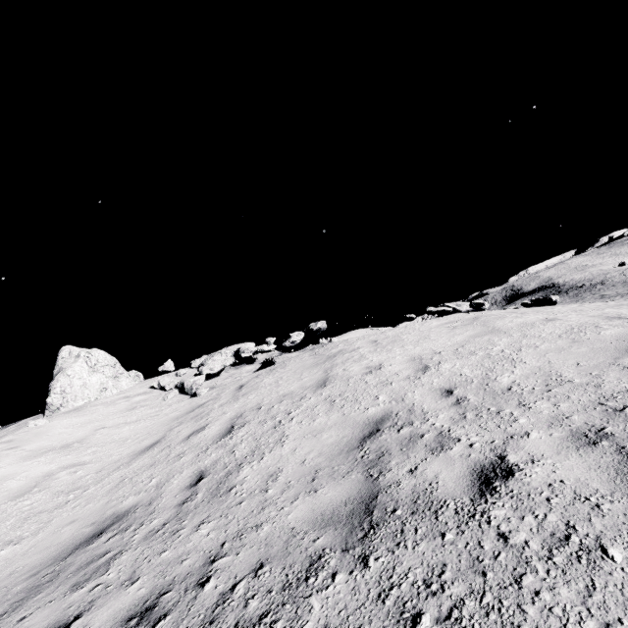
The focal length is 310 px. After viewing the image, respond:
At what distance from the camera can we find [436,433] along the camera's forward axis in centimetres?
387

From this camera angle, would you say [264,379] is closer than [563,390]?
No

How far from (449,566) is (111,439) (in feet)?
29.3

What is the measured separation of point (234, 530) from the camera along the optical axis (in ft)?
10.9

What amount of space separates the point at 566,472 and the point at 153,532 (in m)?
4.51

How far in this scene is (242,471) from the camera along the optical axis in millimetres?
4656

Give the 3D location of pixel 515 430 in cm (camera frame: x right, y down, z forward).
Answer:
(213, 123, 332)

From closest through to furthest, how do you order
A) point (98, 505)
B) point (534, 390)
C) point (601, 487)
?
point (601, 487), point (534, 390), point (98, 505)

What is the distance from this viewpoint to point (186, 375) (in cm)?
1305

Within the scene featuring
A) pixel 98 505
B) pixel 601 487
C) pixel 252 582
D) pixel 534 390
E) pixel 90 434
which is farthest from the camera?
pixel 90 434

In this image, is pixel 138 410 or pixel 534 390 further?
pixel 138 410

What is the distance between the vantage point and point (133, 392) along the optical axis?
11844 mm

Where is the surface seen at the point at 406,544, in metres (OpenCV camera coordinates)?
(0.68, 1.68, 2.29)

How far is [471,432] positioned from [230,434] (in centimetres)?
435

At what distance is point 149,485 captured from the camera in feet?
17.1

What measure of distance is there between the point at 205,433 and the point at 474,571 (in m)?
5.75

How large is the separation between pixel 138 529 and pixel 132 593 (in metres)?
1.47

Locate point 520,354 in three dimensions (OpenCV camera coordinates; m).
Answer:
(3.59, 0.71, 5.46)

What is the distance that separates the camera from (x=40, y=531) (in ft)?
16.5

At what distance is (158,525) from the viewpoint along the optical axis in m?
4.08

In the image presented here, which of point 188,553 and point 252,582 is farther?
point 188,553

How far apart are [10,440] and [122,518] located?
7.28 m

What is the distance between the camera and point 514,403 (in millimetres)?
3951
